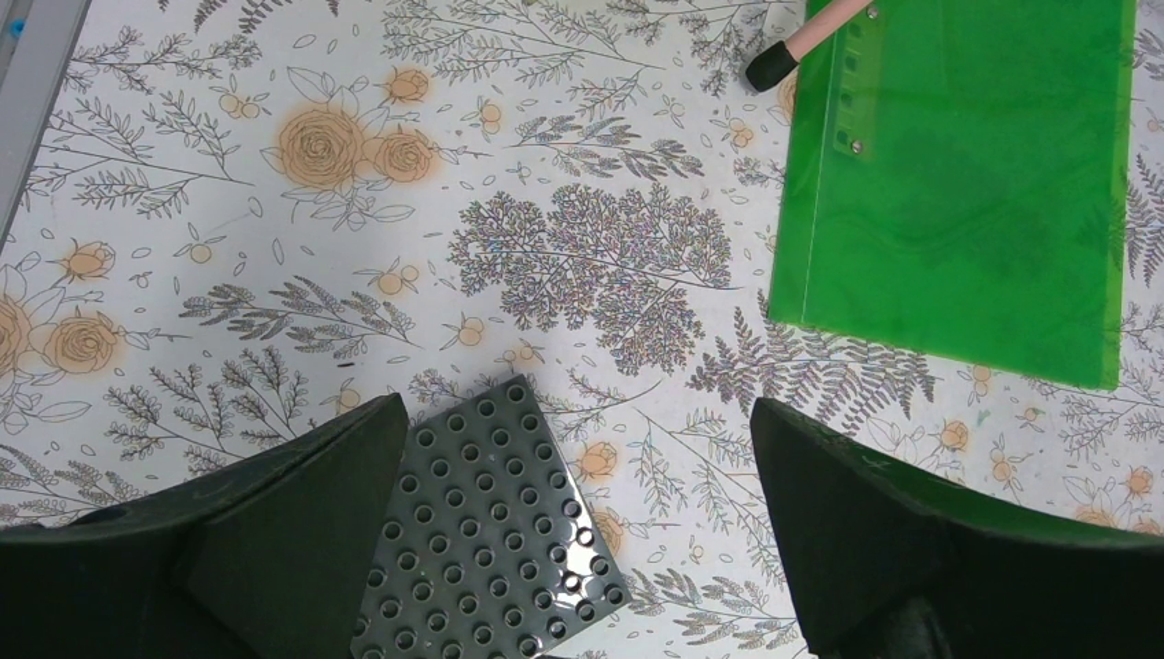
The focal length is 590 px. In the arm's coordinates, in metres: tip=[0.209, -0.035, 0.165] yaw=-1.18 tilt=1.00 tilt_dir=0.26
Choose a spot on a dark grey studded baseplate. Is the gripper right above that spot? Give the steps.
Dark grey studded baseplate: pixel (494, 577)
Where the gripper would land: (520, 407)
Error right in the picture ≈ -0.012 m
Error up in the picture ≈ -0.082 m
Picture right, in the arm's axes = (cos(yaw), sin(yaw)) = (cos(-1.18), sin(-1.18)) = (0.381, -0.925)
Picture up, in the arm's axes = (-sin(yaw), cos(yaw)) = (0.925, 0.381)
Move = error right · picture right + error up · picture up = -0.012 · (0.381, -0.925) + (-0.082) · (0.925, 0.381) = (-0.080, -0.020) m
Goal = tip + move = (0.209, -0.035) + (-0.080, -0.020) = (0.129, -0.055) m
Distance to move = √((-0.080)² + (-0.020)²) = 0.082 m
Lined up (within 0.02 m)? 0.082 ≥ 0.02, so no
